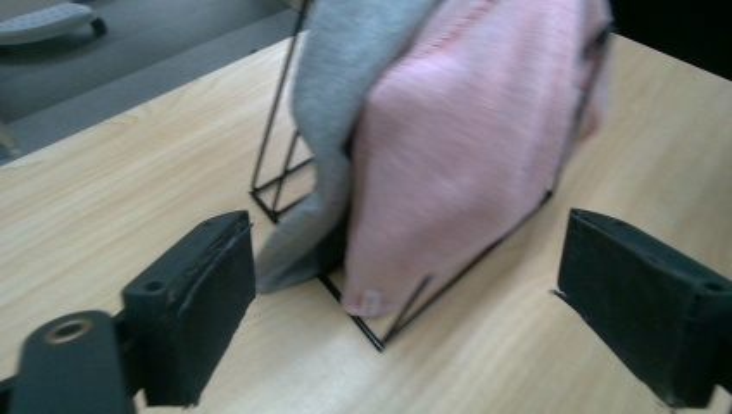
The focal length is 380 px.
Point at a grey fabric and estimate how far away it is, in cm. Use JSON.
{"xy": [361, 30], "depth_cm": 14.7}
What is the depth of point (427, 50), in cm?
14.2
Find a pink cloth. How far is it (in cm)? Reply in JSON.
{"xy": [461, 135], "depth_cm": 13.4}
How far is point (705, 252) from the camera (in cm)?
27.9
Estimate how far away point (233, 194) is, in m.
0.303
